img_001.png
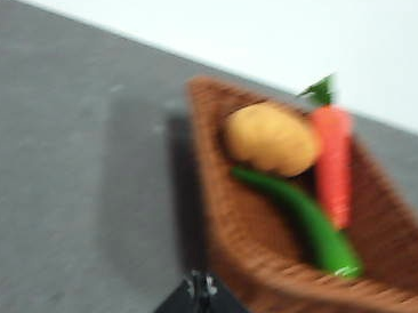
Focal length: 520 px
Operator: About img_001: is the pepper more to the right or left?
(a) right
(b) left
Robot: a
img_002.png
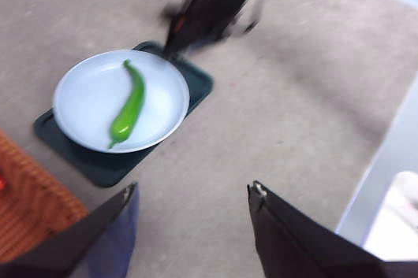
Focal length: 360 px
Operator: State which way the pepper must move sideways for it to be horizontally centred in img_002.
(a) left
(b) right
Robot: b
